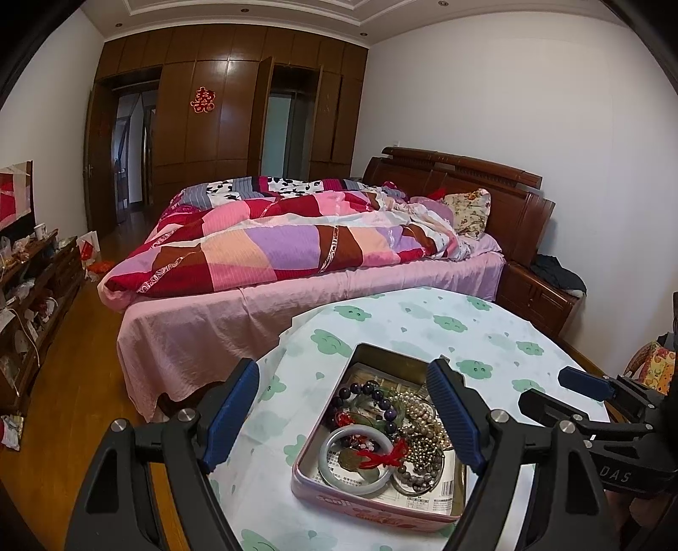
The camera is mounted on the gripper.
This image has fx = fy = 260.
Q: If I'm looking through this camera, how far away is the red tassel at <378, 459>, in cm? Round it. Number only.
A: 21
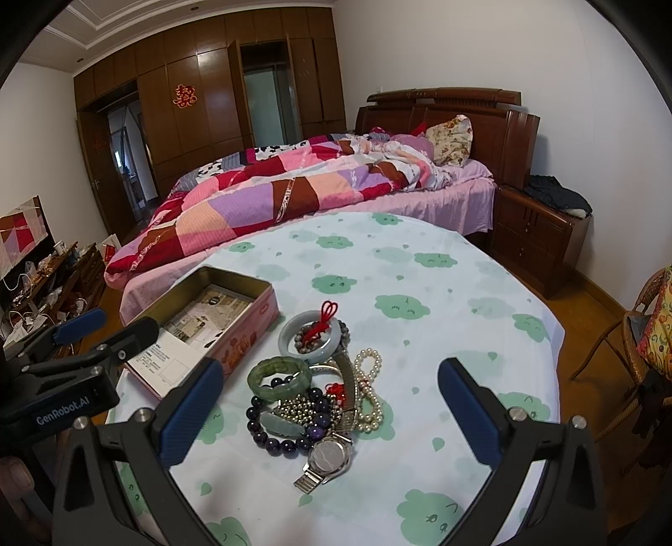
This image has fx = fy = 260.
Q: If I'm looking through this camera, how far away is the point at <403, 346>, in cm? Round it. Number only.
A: 27
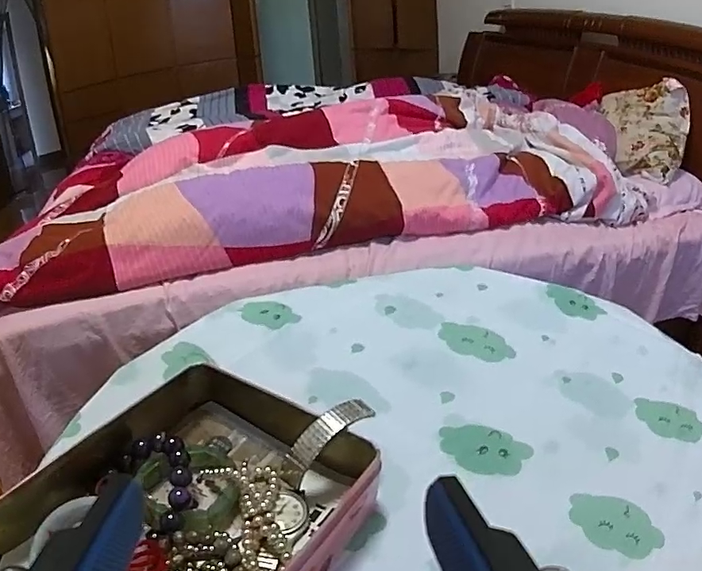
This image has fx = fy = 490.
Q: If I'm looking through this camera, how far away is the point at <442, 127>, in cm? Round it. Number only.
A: 136
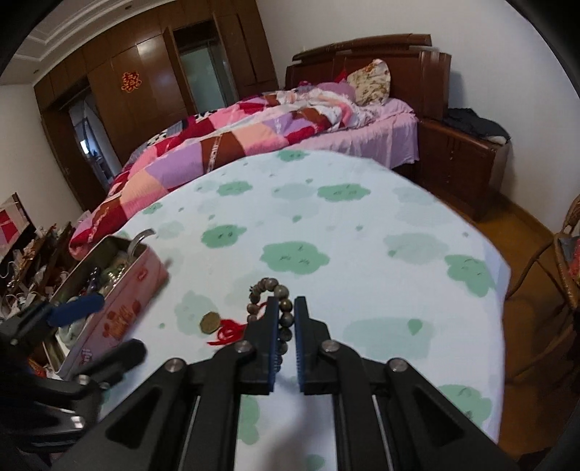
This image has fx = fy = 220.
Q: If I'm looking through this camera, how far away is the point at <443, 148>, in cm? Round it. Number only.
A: 92
